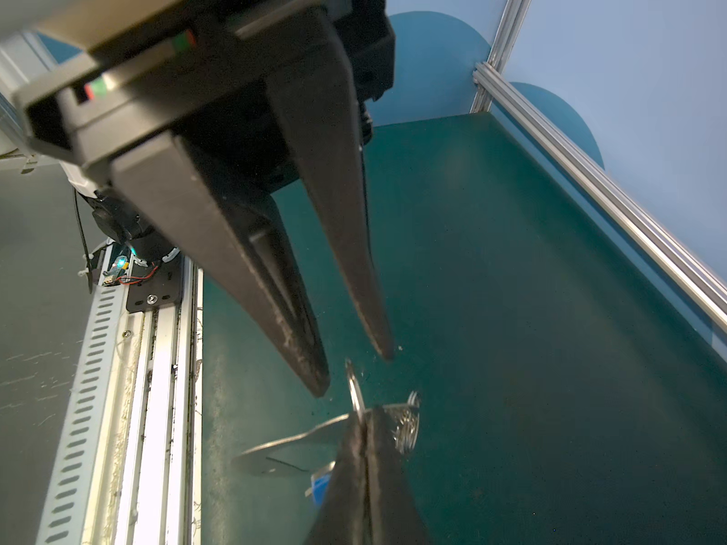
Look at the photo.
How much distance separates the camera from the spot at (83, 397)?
Close to 37.5 cm.
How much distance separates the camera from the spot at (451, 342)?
Close to 44.6 cm.
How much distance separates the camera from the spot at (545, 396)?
Close to 41.5 cm.
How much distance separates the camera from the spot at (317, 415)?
Close to 38.4 cm.
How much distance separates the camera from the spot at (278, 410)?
Close to 38.4 cm.
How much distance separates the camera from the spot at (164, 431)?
Close to 36.6 cm.
